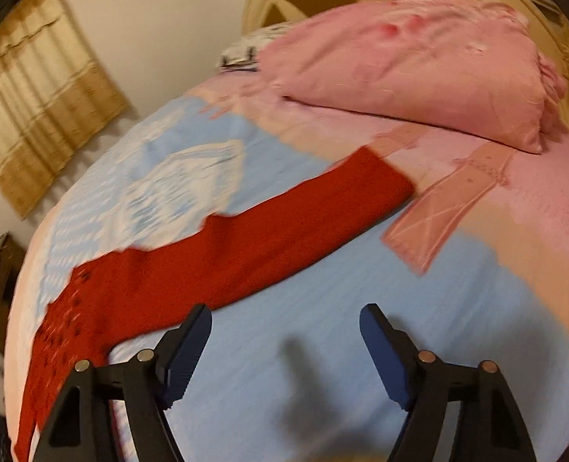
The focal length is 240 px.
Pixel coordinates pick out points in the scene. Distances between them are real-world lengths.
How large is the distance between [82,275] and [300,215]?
0.417 meters

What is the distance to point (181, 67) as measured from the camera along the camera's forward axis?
5.147 feet

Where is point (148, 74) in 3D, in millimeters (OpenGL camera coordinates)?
(-1119, 1321, -1450)

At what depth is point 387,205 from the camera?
206mm

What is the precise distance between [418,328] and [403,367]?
8.9 centimetres

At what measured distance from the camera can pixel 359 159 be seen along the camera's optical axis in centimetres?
26.5

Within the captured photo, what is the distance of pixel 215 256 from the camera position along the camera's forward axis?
25.3 cm

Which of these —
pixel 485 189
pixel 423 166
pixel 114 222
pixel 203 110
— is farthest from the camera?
pixel 203 110

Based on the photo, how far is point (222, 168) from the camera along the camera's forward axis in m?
0.380

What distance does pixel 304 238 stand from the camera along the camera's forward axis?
22.6 centimetres

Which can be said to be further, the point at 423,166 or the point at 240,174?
the point at 240,174

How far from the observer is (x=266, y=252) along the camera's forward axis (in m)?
0.233

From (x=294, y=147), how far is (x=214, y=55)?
2.017 meters

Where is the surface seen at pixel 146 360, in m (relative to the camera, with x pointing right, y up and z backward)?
(-0.047, -0.043, -0.063)

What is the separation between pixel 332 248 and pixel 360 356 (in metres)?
0.095

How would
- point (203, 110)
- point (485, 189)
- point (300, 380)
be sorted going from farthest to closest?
point (203, 110) > point (485, 189) > point (300, 380)

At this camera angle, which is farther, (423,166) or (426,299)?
(423,166)

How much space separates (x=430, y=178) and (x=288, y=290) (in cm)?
18.0

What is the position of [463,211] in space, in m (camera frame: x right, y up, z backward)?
(0.157, 0.020, -0.170)

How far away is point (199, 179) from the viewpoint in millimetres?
385

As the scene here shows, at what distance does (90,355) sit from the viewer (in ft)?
0.693

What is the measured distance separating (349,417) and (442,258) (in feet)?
0.431

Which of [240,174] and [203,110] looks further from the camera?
[203,110]
